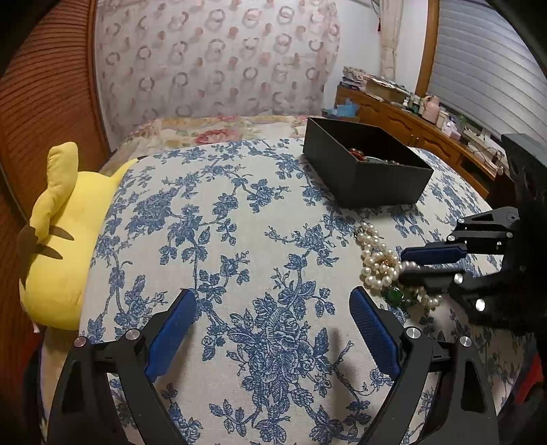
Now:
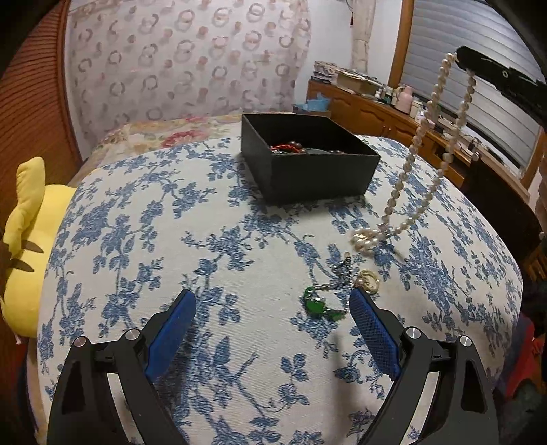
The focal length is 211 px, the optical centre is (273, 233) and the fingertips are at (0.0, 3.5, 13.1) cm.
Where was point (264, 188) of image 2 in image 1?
[338, 191]
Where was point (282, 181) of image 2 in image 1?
[360, 186]
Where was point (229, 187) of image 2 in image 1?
[301, 186]
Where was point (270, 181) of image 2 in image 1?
[351, 185]
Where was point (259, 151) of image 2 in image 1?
[336, 155]
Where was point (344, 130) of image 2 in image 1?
[398, 142]
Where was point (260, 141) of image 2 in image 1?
[338, 147]
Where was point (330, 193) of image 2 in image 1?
[391, 200]
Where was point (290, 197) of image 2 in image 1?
[361, 201]
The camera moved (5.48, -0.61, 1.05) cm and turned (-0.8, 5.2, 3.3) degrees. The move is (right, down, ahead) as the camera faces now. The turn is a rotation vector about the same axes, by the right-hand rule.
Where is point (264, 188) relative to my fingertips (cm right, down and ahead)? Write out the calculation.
Match in image 1: (338, 191)
Lens distortion: too large to triangulate
Depth by eye ≈ 20.4 cm
Right of the camera = (x - centre x) · depth / focal length = (264 - 273) · 20.4 / 211 = -0.9 cm
Down from the camera = (y - centre y) · depth / focal length = (188 - 233) · 20.4 / 211 = -4.4 cm
Offset = (right, down, depth) - fingertips = (-0.9, -4.4, 20.4) - (0.0, 3.5, 13.1) = (-0.9, -7.9, 7.3) cm
Would closing now pinch that exact spot? no
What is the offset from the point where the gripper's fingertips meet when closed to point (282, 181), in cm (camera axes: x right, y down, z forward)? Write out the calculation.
Match in image 1: (360, 186)
Lens distortion: too large to triangulate
Depth by eye ≈ 18.5 cm
Right of the camera = (x - centre x) · depth / focal length = (282 - 273) · 18.5 / 211 = 0.8 cm
Down from the camera = (y - centre y) · depth / focal length = (181 - 233) · 18.5 / 211 = -4.6 cm
Offset = (right, down, depth) - fingertips = (0.8, -4.6, 18.5) - (0.0, 3.5, 13.1) = (0.8, -8.1, 5.4) cm
Would closing now pinch that exact spot? no
